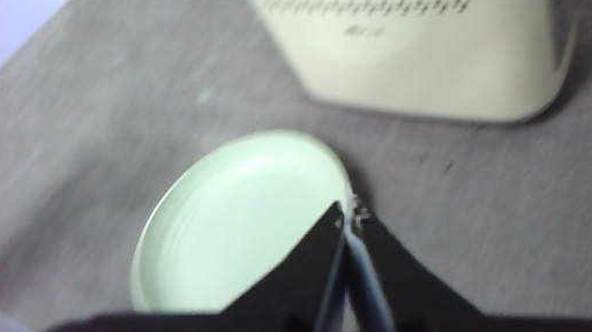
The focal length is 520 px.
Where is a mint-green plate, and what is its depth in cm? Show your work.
Position in the image: (230, 219)
Edge pixels: (132, 297), (324, 144)
Apparent span = sqrt((324 - 132)^2 + (297 - 144)^2) = 246 px
Actual span ≈ 20.1 cm
Depth = focal length * actual span / apparent span = 520 * 20.1 / 246 = 42.5 cm
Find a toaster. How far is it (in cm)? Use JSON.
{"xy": [440, 22], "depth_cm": 35.3}
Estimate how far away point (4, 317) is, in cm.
49.3
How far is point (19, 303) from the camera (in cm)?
49.7
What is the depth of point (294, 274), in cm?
9.1
